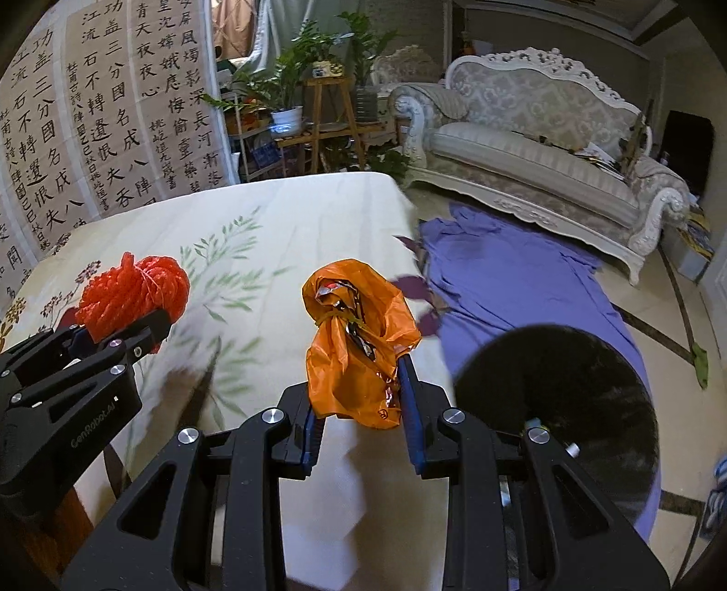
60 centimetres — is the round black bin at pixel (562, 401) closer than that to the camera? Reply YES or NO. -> YES
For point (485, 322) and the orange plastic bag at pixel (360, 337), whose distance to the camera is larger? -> Point (485, 322)
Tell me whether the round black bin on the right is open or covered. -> It is open at the top.
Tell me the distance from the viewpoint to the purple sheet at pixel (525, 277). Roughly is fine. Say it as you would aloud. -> One hundred twelve centimetres
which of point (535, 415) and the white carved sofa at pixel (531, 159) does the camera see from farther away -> The white carved sofa at pixel (531, 159)
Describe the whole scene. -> In a room with a pale tiled floor, a gripper holds a crumpled orange wrapper over a table covered in a white cloth with a plant pattern, while a second gripper on the left holds something bright red. A round black bin stands beside the table near a purple cloth spread on the floor. Behind are an ornate white sofa, potted plants on wooden stands and a hanging cloth covered in Chinese characters.
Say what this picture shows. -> A black gripper holds a crumpled, shiny orange wrapper above a table with a leaf-patterned white cover, with a living room behind it.
